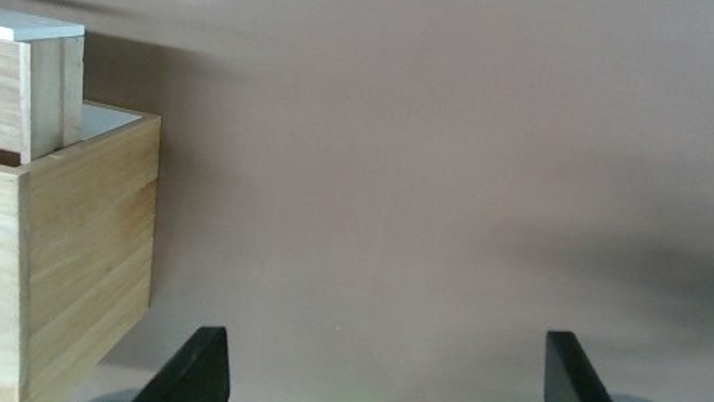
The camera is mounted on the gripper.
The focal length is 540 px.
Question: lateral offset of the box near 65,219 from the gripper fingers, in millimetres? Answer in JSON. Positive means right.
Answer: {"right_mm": -303}

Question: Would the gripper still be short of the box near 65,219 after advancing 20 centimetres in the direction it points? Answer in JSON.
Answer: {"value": true}

